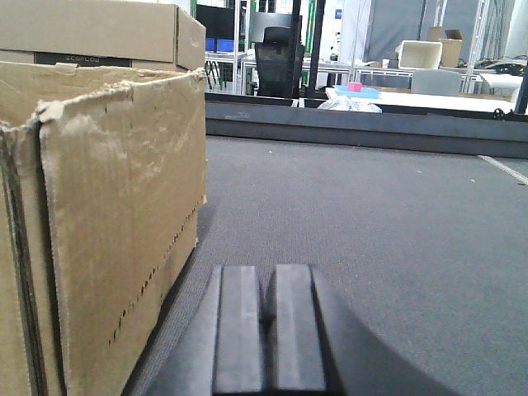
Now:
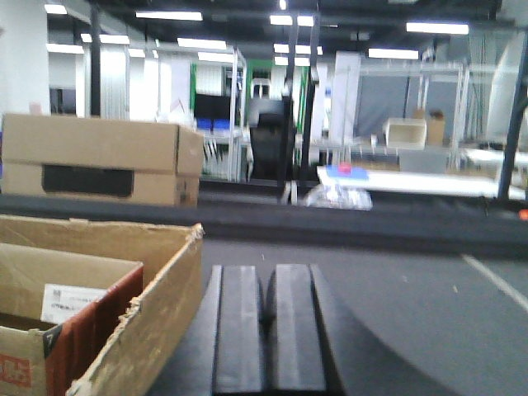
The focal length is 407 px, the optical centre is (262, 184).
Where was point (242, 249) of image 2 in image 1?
[248, 145]
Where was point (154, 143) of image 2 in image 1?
[152, 29]
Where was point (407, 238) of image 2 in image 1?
[423, 137]
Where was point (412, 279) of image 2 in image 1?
[427, 171]
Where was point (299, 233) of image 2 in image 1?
[308, 130]
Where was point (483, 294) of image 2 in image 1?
[501, 184]
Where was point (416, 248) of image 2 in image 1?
[430, 148]
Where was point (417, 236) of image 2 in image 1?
[432, 135]
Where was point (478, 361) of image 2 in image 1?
[498, 236]
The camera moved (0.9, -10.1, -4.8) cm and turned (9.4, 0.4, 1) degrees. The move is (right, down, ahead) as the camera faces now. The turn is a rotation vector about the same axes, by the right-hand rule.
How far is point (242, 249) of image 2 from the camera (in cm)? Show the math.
Same point in image 1: (248, 145)
Lens distortion: small
Corrected for the turn = (248, 145) rotated by (-9.4, -0.4, -1) degrees = (245, 212)
Shift in y = 212 - 249 = -37 px
Pixels from centre = 212 - 184 = 28 px
Depth = (focal length · move down - pixels from centre · move ahead) / shift = (407 · (-10.1) - 28 · (-4.8)) / (-37) = (-4110.7 - (-134.4)) / (-37) = -3976.3 / (-37) = 107.5 cm
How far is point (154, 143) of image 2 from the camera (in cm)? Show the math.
Same point in image 1: (152, 29)
Lens distortion: small
Corrected for the turn = (152, 29) rotated by (-9.4, -0.4, -1) degrees = (152, 103)
Shift in y = 103 - 143 = -40 px
Pixels from centre = 103 - 184 = -81 px
Depth = (focal length · move down - pixels from centre · move ahead) / shift = (407 · (-10.1) - (-81) · (-4.8)) / (-40) = (-4110.7 - 388.8) / (-40) = -4499.5 / (-40) = 112.5 cm
